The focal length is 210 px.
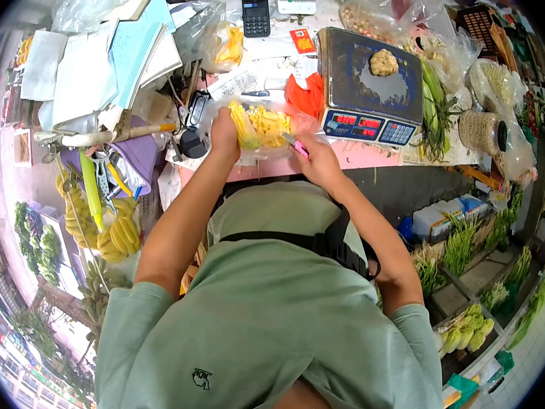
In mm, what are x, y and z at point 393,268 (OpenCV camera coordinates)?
(223, 116, 326)

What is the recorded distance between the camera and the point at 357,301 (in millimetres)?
247

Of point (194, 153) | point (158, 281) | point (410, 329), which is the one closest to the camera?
point (410, 329)

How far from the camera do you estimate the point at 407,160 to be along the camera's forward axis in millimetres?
647

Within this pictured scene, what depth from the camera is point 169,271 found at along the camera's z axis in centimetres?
30.7

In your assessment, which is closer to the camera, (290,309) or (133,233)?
(290,309)

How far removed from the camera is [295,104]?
0.464 meters

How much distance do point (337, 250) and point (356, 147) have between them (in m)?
0.463

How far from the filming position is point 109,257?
0.921m

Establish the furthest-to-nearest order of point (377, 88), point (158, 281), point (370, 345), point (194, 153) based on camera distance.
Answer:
point (194, 153) → point (377, 88) → point (158, 281) → point (370, 345)

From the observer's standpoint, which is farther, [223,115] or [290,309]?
[223,115]

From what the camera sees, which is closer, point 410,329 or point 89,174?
point 410,329

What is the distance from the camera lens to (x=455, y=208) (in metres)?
1.538

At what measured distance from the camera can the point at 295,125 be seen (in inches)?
19.95

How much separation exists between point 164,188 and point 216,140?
26.14 inches

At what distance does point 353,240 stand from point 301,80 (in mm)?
451

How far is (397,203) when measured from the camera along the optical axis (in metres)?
1.588

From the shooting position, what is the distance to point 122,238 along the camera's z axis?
81.6 cm

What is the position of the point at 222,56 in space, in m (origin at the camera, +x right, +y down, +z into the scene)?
(-0.119, -0.361, 0.408)

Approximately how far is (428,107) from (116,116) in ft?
2.792

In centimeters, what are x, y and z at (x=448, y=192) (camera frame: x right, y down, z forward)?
(180.7, -12.4, 158.1)

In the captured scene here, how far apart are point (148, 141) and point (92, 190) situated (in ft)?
0.578

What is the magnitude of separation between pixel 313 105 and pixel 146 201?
3.269ft
